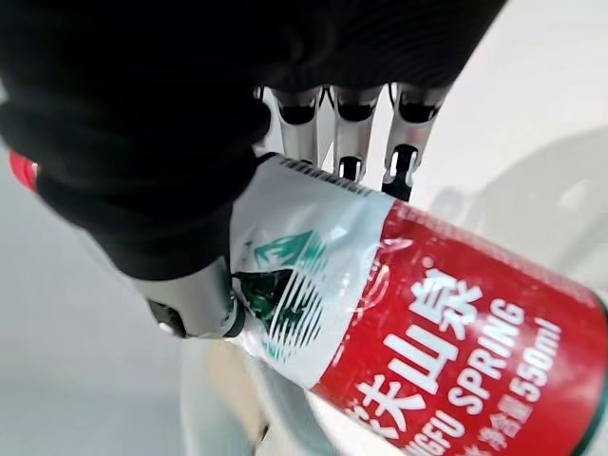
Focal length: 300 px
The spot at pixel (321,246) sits 9.1 cm from the camera.
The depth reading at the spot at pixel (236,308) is 9.4 cm.
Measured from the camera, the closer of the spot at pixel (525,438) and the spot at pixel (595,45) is the spot at pixel (525,438).
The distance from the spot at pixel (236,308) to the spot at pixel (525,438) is 8.4 cm.
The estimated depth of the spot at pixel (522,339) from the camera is 7.6 cm.
